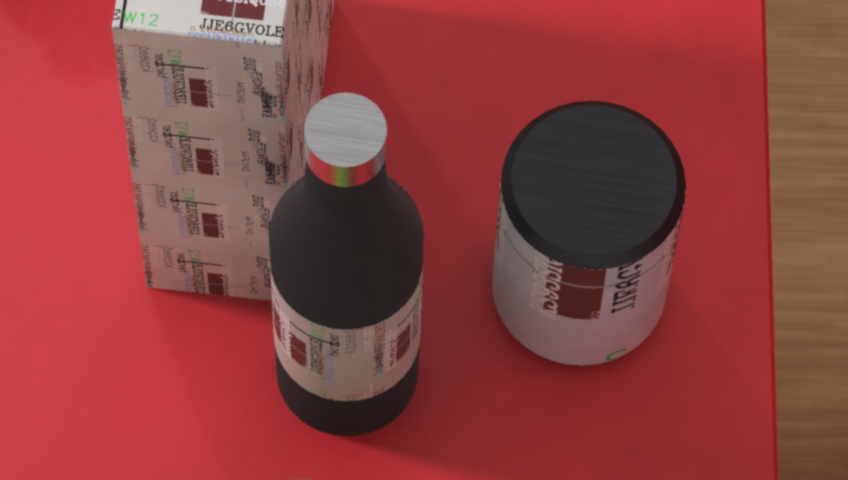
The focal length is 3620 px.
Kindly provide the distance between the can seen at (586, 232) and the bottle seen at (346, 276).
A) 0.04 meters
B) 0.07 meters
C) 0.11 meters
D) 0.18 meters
C)
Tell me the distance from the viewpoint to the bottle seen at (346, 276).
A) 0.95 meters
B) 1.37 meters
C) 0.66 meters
B)
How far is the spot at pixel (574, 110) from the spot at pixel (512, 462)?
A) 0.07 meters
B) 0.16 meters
B)
